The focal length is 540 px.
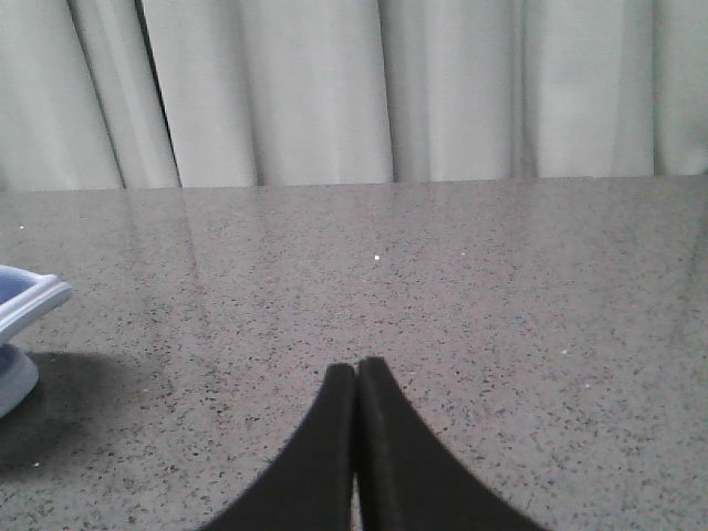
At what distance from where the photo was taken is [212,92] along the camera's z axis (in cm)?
61.8

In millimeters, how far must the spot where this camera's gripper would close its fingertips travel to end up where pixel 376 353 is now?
221

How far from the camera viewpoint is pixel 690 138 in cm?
61.1

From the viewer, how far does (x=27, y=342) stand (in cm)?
37.3

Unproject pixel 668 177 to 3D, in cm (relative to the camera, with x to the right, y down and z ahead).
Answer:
(33.5, -8.2, 58.9)

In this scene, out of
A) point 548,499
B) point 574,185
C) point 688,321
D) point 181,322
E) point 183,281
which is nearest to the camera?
point 548,499

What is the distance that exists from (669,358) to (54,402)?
1.160 ft

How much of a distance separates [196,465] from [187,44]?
483 mm

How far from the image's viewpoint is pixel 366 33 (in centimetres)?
57.6

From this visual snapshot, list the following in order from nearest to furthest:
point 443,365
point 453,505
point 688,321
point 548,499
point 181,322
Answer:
point 453,505, point 548,499, point 443,365, point 688,321, point 181,322

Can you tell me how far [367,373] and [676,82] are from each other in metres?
0.620

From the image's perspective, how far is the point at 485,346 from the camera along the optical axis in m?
0.334

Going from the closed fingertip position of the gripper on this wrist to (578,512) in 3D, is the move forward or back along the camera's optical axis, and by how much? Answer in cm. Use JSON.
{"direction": "forward", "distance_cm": 10.8}

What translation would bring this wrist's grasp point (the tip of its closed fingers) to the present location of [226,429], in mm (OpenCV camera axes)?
(-69, 59, 165)

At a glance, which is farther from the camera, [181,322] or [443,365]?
[181,322]

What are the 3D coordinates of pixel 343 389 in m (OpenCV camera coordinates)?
(-0.003, 0.025, 0.098)

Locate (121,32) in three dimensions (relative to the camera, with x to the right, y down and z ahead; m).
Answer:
(-0.258, -0.241, 0.595)

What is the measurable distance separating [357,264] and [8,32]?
1.667ft

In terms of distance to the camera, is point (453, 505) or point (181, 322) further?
point (181, 322)

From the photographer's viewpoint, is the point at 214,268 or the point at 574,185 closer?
the point at 214,268

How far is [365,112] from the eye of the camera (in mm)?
610

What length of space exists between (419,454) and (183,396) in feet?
0.854

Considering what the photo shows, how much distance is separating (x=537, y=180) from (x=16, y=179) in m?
0.650

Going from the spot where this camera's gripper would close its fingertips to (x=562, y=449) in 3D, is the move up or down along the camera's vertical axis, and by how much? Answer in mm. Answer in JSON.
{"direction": "down", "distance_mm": 60}

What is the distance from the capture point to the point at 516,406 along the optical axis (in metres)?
0.286

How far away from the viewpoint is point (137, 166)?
2.214ft

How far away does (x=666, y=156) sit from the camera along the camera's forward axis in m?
0.616
